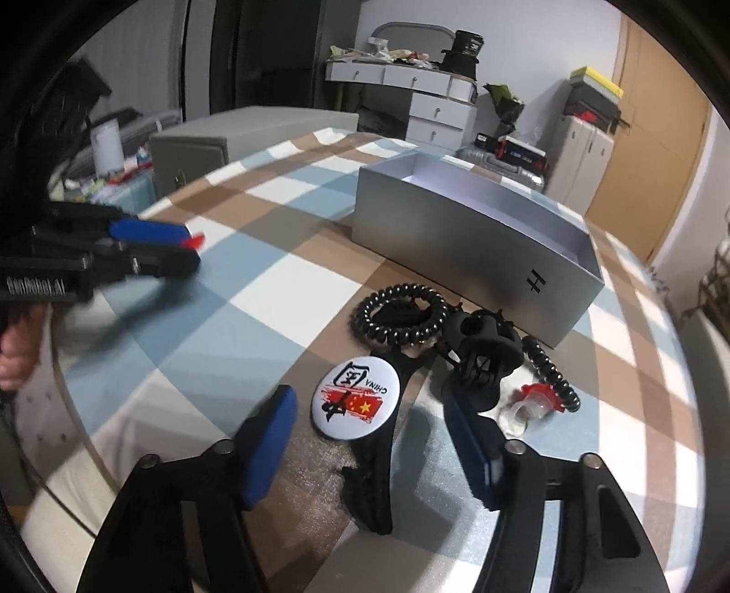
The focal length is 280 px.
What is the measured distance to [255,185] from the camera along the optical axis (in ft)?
0.945

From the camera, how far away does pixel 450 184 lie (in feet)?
0.787

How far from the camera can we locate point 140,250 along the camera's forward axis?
0.099 m

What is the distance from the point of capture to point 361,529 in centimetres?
9.1

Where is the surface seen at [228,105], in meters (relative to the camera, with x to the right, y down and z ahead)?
(-1.286, -1.894, 1.728)

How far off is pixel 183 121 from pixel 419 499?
3607mm

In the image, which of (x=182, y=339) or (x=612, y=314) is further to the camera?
(x=612, y=314)

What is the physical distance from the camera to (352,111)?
1719mm

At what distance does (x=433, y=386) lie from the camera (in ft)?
0.471

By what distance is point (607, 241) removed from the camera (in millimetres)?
389

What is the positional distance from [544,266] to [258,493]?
0.182m

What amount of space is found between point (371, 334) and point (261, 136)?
413 millimetres

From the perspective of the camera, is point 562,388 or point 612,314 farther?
point 612,314

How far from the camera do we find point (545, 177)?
1.254 m

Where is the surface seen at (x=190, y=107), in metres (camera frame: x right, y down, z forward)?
(-1.936, -2.217, 1.867)

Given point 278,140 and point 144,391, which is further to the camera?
point 278,140

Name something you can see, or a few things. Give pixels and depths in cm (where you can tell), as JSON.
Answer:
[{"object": "white badge", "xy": [355, 397], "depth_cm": 11.7}, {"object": "thin black clip", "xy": [378, 460], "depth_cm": 10.5}, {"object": "coiled black hair tie", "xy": [401, 314]}]

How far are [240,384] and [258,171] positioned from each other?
1.045 ft
